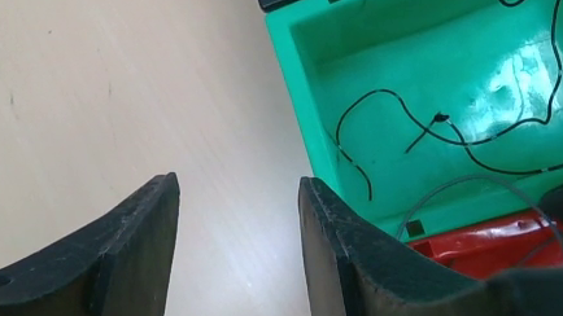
[request] What is the projected distance from the fingertips to the green bin at (357,58) along the approach direction?
[reply] 14.4 centimeters.
[request] which way to nudge the arm for the green bin at (357,58), left or right
[reply] Right.
